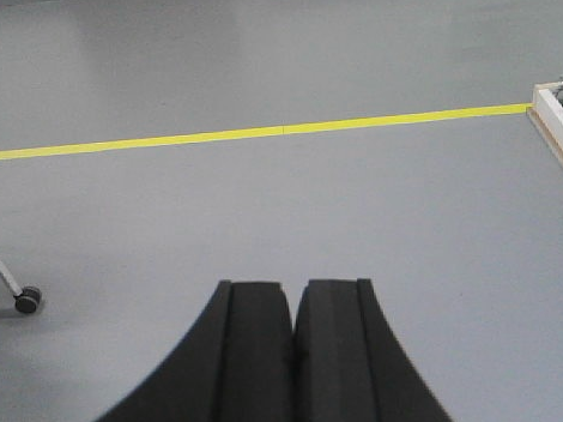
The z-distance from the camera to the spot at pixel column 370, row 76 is 2.117 metres.
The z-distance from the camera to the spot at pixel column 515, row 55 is 2.096 metres.
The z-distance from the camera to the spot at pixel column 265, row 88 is 2.153 metres.
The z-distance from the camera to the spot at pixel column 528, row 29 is 2.256 metres.
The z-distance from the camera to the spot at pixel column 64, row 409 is 1.191 metres.
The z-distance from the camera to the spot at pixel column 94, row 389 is 1.218 metres.
